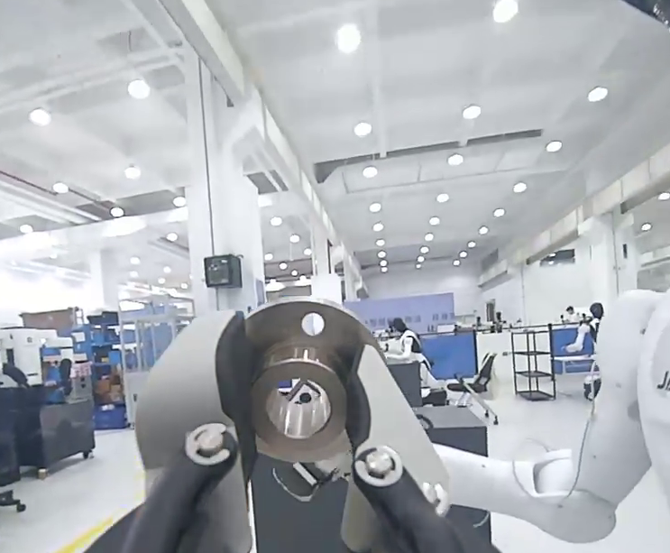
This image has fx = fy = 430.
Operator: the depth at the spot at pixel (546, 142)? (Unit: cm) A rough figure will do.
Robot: 653 cm
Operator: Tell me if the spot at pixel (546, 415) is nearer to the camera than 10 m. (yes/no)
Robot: yes
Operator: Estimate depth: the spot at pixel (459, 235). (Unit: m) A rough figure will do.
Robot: 7.33 m
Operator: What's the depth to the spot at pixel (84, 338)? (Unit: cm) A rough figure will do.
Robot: 560 cm
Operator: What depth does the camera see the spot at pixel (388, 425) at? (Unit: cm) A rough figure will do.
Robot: 10 cm
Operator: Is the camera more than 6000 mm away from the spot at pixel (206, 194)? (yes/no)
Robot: no
